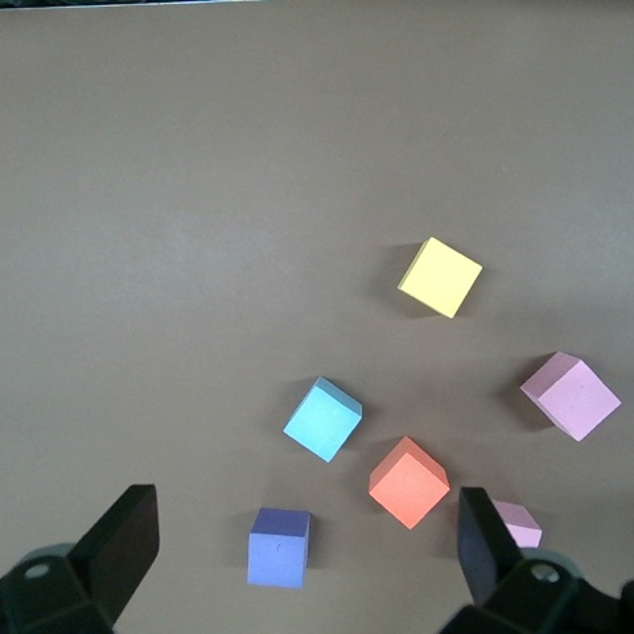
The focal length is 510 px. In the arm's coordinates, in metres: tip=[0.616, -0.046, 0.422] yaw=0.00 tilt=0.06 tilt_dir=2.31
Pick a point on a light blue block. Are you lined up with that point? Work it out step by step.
Light blue block: at (328, 415)
Where the gripper would land: (347, 361)
Error right in the image ≈ -0.020 m
Error up in the image ≈ -0.050 m
Image right, in the arm's axes = (cos(yaw), sin(yaw)) = (cos(0.00), sin(0.00)) = (1.000, 0.000)
Image up, in the arm's axes = (-sin(yaw), cos(yaw)) = (0.000, 1.000)
Move = error right × image right + error up × image up = -0.020 × (1.000, 0.000) + (-0.050) × (0.000, 1.000) = (-0.020, -0.050) m
New position = tip + move = (0.616, -0.046) + (-0.020, -0.050) = (0.596, -0.096) m
Length of the move = √((-0.020)² + (-0.050)²) = 0.054 m
Lined up (within 0.02 m)? 0.054 ≥ 0.02, so no
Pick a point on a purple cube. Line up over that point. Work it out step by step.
Purple cube: at (278, 548)
Where the gripper would land: (347, 361)
Error right in the image ≈ -0.078 m
Error up in the image ≈ -0.197 m
Image right, in the arm's axes = (cos(yaw), sin(yaw)) = (cos(0.00), sin(0.00)) = (1.000, 0.000)
Image up, in the arm's axes = (-sin(yaw), cos(yaw)) = (0.000, 1.000)
Move = error right × image right + error up × image up = -0.078 × (1.000, 0.000) + (-0.197) × (0.000, 1.000) = (-0.078, -0.197) m
New position = tip + move = (0.616, -0.046) + (-0.078, -0.197) = (0.538, -0.243) m
Length of the move = √((-0.078)² + (-0.197)²) = 0.212 m
Lined up before moving (within 0.02 m)? 0.212 ≥ 0.02, so no
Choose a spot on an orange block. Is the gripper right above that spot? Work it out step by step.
Orange block: at (410, 482)
Where the gripper would land: (347, 361)
Error right in the image ≈ 0.065 m
Error up in the image ≈ -0.123 m
Image right, in the arm's axes = (cos(yaw), sin(yaw)) = (cos(0.00), sin(0.00)) = (1.000, 0.000)
Image up, in the arm's axes = (-sin(yaw), cos(yaw)) = (0.000, 1.000)
Move = error right × image right + error up × image up = 0.065 × (1.000, 0.000) + (-0.123) × (0.000, 1.000) = (0.065, -0.123) m
New position = tip + move = (0.616, -0.046) + (0.065, -0.123) = (0.681, -0.169) m
Length of the move = √(0.065² + (-0.123)²) = 0.139 m
Lined up (within 0.02 m)? 0.139 ≥ 0.02, so no
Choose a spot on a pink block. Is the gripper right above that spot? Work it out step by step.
Pink block: at (565, 388)
Where the gripper would land: (347, 361)
Error right in the image ≈ 0.225 m
Error up in the image ≈ -0.026 m
Image right, in the arm's axes = (cos(yaw), sin(yaw)) = (cos(0.00), sin(0.00)) = (1.000, 0.000)
Image up, in the arm's axes = (-sin(yaw), cos(yaw)) = (0.000, 1.000)
Move = error right × image right + error up × image up = 0.225 × (1.000, 0.000) + (-0.026) × (0.000, 1.000) = (0.225, -0.026) m
New position = tip + move = (0.616, -0.046) + (0.225, -0.026) = (0.841, -0.072) m
Length of the move = √(0.225² + (-0.026)²) = 0.226 m
Lined up (within 0.02 m)? 0.226 ≥ 0.02, so no
